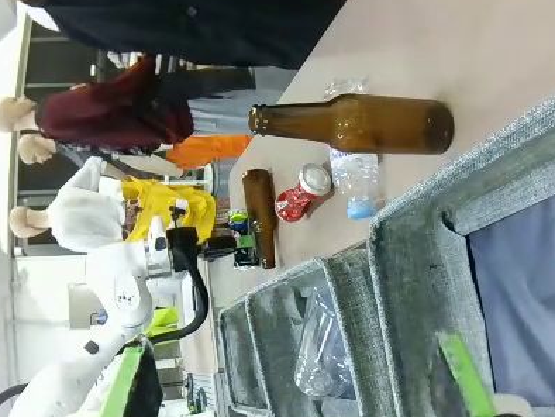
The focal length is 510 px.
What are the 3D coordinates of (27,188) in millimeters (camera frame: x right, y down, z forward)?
(-2912, -244, 5484)

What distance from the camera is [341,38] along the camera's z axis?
2.216 feet

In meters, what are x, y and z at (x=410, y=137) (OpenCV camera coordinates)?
(0.121, -0.065, 0.454)

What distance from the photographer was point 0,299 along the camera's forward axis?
471.2 centimetres

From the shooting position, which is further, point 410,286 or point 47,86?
point 47,86

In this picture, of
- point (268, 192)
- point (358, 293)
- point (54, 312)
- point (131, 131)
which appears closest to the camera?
point (358, 293)

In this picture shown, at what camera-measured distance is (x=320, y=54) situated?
741 mm

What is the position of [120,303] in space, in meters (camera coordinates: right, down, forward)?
(-0.313, 0.189, 0.977)

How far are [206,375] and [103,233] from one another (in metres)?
0.89

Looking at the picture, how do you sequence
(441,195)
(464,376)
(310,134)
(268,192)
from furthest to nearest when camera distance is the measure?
(268,192) > (310,134) > (441,195) > (464,376)

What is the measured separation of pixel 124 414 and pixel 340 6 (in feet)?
2.38

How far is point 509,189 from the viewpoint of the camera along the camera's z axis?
382mm

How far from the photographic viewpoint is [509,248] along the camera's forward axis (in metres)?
0.39

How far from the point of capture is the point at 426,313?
0.45m

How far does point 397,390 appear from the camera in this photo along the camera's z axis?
1.376 feet

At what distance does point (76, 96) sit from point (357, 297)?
6.178ft

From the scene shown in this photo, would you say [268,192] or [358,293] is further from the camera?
[268,192]

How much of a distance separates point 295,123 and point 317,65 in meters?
0.36

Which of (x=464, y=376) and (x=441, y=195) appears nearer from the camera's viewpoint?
(x=464, y=376)

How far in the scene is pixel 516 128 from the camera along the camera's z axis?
277mm

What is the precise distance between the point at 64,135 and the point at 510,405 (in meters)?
2.26

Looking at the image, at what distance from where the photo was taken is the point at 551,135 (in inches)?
11.37

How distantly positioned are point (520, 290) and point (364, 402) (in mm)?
204
